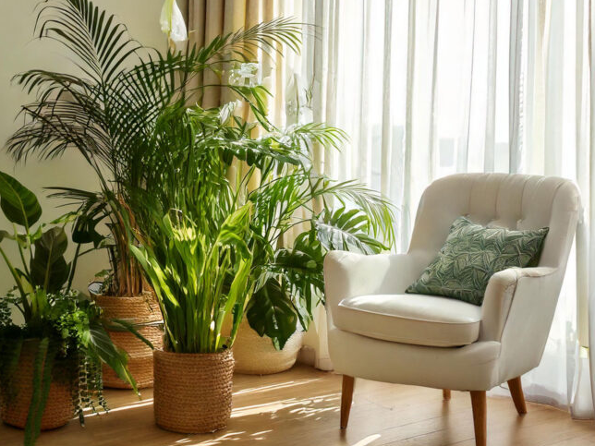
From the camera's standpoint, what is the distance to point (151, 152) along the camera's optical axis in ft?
8.33

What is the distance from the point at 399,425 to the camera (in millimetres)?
2644

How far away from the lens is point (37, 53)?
341 cm

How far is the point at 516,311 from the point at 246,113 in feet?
6.01

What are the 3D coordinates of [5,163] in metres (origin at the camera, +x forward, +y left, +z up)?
(3.33, 1.31, 0.26)

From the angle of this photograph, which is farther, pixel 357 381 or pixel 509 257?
pixel 357 381

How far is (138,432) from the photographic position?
255cm

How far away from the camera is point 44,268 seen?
2.65 metres

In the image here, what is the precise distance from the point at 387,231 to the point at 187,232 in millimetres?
966

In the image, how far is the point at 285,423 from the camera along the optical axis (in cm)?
266

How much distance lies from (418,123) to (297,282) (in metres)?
0.92

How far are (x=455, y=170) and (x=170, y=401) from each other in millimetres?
1511

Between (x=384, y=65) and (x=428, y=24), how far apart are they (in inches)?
10.5

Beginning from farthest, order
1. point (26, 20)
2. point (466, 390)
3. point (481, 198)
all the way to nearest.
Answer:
point (26, 20) → point (481, 198) → point (466, 390)

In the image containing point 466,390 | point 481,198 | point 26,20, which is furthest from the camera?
point 26,20

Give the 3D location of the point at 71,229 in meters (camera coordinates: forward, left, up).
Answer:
(3.55, 1.08, -0.03)

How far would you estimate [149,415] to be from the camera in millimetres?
2746

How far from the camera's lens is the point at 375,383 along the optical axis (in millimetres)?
3213

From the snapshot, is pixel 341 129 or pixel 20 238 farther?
pixel 341 129

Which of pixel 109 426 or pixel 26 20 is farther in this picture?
pixel 26 20

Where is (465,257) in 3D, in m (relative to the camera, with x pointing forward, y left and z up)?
(2.62, -0.60, -0.12)

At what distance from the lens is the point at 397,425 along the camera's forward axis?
2.64 m

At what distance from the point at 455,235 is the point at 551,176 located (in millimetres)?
404
